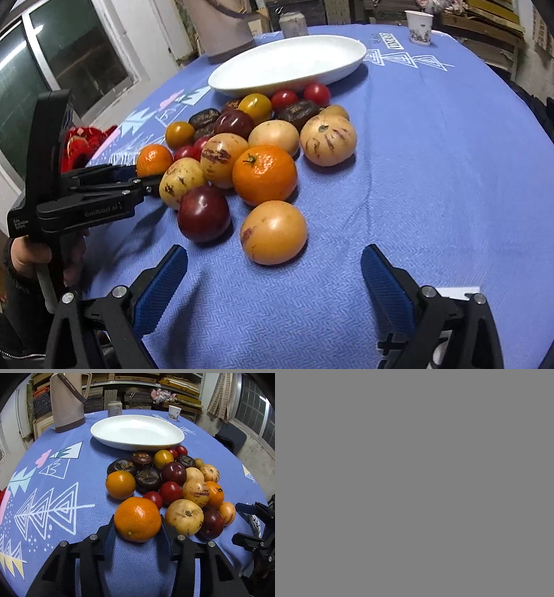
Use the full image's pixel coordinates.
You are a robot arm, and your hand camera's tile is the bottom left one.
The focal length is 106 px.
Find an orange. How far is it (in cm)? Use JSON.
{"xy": [137, 519], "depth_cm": 8.7}
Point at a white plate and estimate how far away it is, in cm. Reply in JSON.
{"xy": [137, 432], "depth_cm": 28.0}
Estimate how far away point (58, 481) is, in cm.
15.7
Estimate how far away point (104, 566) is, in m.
0.090
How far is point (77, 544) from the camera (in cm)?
6.6
